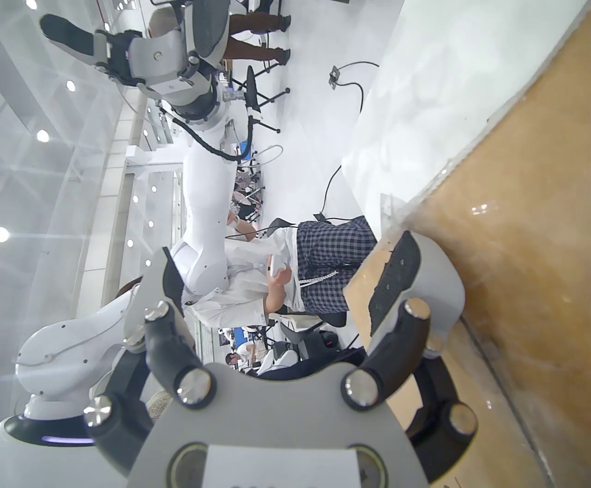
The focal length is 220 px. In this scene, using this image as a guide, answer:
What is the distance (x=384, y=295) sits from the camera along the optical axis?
8.9cm

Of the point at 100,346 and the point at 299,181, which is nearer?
the point at 100,346

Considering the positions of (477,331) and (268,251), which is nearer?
(477,331)

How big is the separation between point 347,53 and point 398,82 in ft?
4.286

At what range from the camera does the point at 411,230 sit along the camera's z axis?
0.364 ft

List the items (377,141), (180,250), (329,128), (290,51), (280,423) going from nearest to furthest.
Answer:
1. (280,423)
2. (377,141)
3. (180,250)
4. (329,128)
5. (290,51)

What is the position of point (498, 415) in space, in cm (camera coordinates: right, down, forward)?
(8.5, 7.2, 7.4)

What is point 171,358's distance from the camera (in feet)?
0.211

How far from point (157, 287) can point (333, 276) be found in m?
0.763

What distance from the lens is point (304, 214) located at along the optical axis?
7.349 feet

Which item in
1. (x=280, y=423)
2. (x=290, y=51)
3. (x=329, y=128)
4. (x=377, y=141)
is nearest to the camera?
(x=280, y=423)

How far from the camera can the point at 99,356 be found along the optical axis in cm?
34.8

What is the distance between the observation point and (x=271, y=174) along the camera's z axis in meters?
3.204

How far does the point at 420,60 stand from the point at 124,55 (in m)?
0.321

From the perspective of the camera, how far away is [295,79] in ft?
6.545

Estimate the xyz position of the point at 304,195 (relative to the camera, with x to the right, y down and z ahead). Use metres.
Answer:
(0.182, -0.383, 2.192)

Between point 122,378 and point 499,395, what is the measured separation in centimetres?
13.7

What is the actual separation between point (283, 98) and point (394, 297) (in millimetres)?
2713

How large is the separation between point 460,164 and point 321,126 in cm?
181.3

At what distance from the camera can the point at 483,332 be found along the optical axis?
8.0 cm

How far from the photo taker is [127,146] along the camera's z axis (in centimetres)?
463.2

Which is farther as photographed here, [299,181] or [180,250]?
[299,181]

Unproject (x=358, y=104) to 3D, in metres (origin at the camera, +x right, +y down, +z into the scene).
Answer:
(0.423, -0.753, 1.236)
